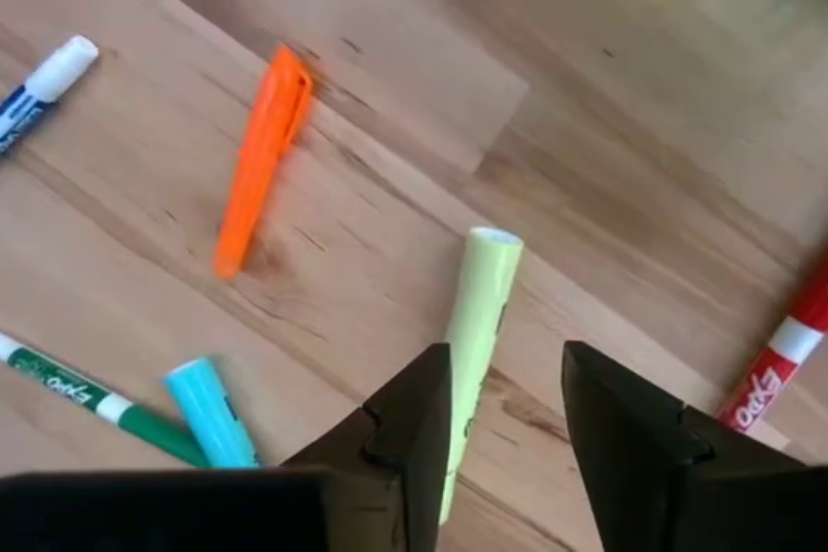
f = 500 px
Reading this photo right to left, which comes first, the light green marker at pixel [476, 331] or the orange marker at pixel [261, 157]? the light green marker
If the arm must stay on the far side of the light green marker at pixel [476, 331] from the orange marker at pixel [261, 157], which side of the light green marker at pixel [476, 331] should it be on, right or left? right
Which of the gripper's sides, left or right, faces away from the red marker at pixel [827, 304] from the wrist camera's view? left
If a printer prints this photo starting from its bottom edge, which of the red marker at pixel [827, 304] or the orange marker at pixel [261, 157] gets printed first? the red marker
